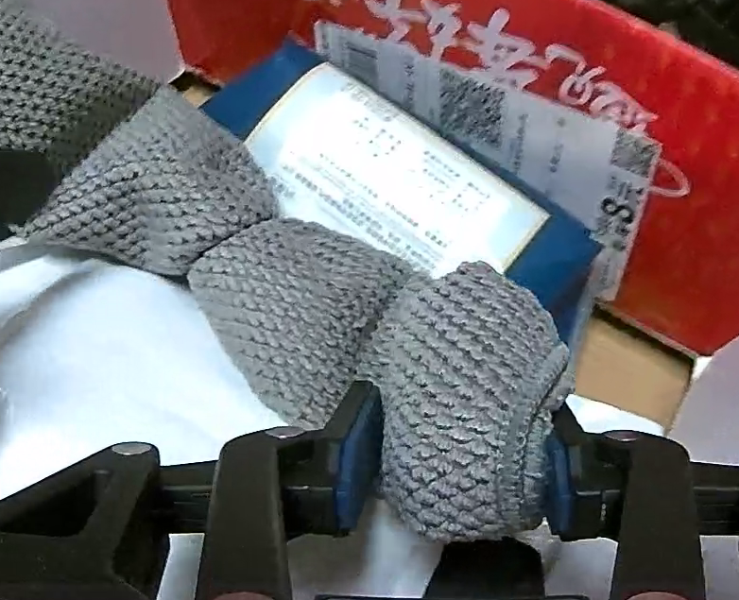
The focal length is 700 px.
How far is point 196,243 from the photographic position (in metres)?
0.185

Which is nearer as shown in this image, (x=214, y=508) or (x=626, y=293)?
(x=214, y=508)

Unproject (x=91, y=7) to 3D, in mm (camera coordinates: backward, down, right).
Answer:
(-255, -115, -116)

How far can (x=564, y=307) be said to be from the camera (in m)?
0.191

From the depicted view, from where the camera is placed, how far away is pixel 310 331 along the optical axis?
0.566 feet

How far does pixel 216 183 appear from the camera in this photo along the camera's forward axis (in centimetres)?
18.9

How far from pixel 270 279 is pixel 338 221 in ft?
0.093

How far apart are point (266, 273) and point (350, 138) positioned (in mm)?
48

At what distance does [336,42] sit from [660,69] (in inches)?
4.63

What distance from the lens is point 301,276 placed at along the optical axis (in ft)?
0.585

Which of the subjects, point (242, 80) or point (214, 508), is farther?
point (242, 80)

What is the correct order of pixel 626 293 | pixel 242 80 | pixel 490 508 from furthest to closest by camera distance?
pixel 626 293 → pixel 242 80 → pixel 490 508

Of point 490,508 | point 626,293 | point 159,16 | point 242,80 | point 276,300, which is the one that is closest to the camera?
point 490,508

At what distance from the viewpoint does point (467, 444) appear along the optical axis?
11.4 cm

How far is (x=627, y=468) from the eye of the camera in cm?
8.8

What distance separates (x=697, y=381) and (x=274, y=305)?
0.158 metres

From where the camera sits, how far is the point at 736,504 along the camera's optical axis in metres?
0.082

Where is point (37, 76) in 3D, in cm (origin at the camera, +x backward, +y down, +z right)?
(-16.5, -5.6, -8.9)

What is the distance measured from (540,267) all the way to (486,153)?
0.212 feet

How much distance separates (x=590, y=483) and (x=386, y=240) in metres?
0.109

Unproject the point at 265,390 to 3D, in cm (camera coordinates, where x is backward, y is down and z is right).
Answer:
(-17.4, 2.3, -2.6)

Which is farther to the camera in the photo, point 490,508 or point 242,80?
point 242,80

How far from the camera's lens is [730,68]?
0.161 m
